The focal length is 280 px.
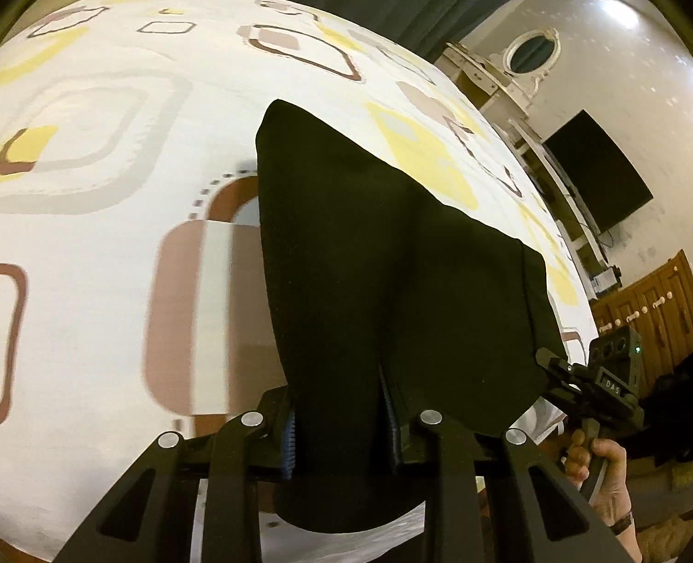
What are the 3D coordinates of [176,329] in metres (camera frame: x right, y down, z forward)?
(-0.088, 0.024, 0.126)

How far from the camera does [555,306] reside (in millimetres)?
424

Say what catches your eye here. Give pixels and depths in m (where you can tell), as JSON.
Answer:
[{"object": "dark screen", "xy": [597, 170]}, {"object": "wooden cabinet", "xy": [653, 299]}, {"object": "patterned bed cover", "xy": [109, 216], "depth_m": 0.128}, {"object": "oval mirror", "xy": [530, 55]}]

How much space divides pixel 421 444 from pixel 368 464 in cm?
3.2

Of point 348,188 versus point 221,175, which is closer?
point 348,188

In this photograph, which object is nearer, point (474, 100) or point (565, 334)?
point (565, 334)

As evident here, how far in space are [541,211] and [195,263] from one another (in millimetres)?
904

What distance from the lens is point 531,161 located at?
1.581 meters

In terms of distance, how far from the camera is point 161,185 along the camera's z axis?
0.157 meters

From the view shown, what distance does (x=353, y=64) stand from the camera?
0.487 metres

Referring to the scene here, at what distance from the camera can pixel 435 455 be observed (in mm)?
66

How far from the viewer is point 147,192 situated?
0.490 ft

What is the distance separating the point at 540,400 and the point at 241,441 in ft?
1.140

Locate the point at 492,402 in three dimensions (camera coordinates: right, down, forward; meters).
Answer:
(0.104, 0.084, 0.168)

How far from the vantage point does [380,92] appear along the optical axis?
0.453 metres

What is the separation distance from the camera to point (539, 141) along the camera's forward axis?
1600 millimetres

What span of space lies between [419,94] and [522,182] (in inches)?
16.23

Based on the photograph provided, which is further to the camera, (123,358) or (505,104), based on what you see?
(505,104)
